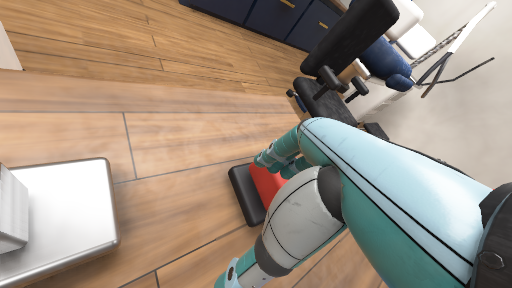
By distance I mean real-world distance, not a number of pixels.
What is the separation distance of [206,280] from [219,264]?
0.027 m

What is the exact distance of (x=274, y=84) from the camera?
7.478 ft

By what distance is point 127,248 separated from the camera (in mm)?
238

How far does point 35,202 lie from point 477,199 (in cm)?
32.3

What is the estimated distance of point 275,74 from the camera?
7.989 feet

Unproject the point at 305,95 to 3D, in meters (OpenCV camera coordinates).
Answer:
(0.339, -0.333, 1.249)

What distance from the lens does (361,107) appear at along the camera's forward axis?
8.652 feet

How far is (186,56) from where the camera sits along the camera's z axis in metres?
1.661

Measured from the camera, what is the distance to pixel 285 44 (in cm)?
322.8

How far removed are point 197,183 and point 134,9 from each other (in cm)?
204.0

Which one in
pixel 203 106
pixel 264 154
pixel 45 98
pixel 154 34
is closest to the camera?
pixel 264 154

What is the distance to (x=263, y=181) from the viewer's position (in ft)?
1.089

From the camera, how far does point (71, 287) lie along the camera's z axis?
19.8 cm

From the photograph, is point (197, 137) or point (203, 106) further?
point (203, 106)

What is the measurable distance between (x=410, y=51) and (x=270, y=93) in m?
1.525

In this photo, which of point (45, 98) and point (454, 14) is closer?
point (45, 98)

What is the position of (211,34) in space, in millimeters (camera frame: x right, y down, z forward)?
(-509, -1254, 2085)

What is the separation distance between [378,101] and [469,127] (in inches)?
47.19

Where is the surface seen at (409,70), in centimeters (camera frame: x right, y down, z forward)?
(152.2, -72.9, 180.5)

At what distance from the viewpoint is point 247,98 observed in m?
0.542

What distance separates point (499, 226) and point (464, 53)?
371.4cm

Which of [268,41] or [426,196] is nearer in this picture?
[426,196]

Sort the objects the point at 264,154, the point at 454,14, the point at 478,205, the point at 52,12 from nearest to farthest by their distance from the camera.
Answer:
1. the point at 478,205
2. the point at 264,154
3. the point at 52,12
4. the point at 454,14
